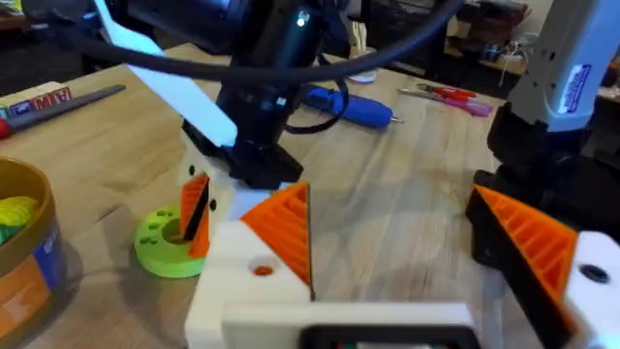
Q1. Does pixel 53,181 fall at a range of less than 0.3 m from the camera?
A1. Nope.

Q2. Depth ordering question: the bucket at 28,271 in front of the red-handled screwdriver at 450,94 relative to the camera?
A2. Yep.

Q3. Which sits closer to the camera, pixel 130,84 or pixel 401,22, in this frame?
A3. Pixel 130,84.

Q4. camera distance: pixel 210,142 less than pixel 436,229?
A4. Yep.

